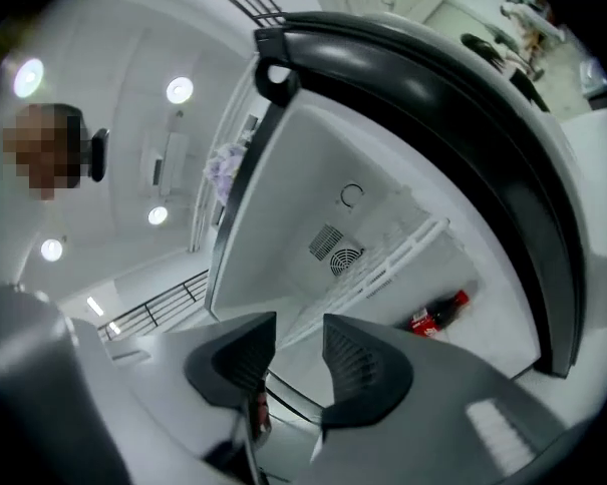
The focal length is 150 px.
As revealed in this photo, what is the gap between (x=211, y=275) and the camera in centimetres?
19.6

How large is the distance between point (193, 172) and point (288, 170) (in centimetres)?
433.5

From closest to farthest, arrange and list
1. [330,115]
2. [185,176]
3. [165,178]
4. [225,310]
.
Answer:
1. [330,115]
2. [225,310]
3. [165,178]
4. [185,176]

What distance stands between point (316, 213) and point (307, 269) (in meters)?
0.133

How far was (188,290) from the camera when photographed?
3268mm

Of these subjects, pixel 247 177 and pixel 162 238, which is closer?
pixel 247 177

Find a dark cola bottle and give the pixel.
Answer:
[438, 314]

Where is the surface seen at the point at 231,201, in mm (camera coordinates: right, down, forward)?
(-69, -39, 133)

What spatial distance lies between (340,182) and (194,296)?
4427 millimetres

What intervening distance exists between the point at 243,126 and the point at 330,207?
12.158 ft

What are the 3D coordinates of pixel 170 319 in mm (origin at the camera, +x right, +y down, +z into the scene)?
(-3058, 1786, 2561)

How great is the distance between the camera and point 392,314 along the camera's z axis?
0.945 feet

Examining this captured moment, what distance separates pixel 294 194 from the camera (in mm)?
191

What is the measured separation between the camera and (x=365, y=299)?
1.013 ft

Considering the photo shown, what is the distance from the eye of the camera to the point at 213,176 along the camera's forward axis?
0.597 ft

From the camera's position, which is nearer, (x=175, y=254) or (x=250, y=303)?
(x=250, y=303)

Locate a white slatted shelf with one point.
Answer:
(398, 254)

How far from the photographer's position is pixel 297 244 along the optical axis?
34.2cm

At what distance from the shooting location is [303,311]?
1.115ft
